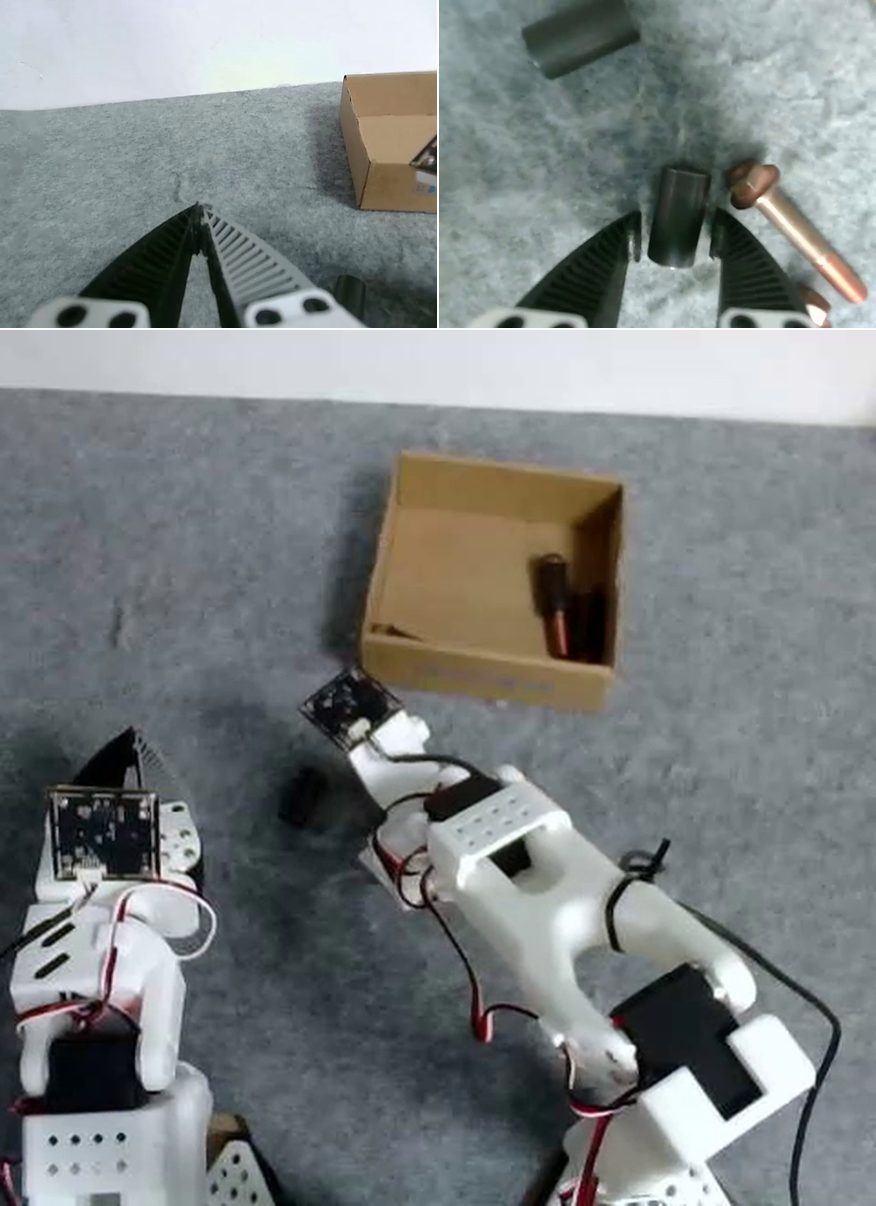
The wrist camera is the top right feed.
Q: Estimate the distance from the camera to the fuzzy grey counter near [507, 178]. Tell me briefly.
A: Maybe 13.1 centimetres.
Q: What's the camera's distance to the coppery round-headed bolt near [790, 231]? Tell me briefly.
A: 13.1 centimetres from the camera.
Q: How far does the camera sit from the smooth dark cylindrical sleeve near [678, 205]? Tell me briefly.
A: Looks like 12.2 centimetres.
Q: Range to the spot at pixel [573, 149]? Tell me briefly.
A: Estimated at 13.0 centimetres.
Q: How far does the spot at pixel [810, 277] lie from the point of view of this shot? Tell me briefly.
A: Approximately 15.0 centimetres.
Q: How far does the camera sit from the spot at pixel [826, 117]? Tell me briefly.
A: Somewhere near 13.0 centimetres.
